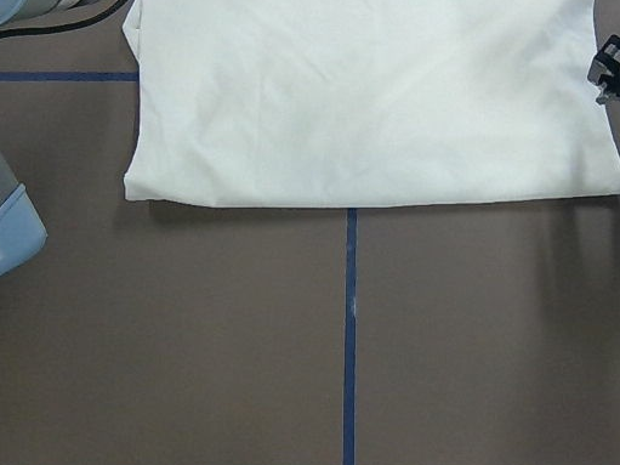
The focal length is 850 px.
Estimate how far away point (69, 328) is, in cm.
80.2
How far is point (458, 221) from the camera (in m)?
0.848
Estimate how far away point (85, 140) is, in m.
0.869
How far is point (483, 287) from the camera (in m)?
0.822
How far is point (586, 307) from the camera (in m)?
0.818
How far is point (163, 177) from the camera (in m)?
0.815
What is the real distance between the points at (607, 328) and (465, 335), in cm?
13.8
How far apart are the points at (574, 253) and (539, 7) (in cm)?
26.3
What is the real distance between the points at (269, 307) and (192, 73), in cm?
25.4
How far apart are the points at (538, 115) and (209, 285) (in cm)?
37.0
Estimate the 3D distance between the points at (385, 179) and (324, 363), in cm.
18.8
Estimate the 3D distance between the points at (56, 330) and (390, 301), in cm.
31.7
